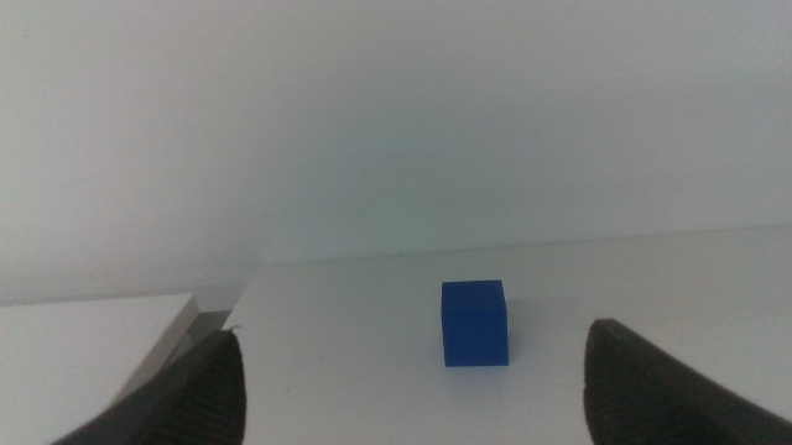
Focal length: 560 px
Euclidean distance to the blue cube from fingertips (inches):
13
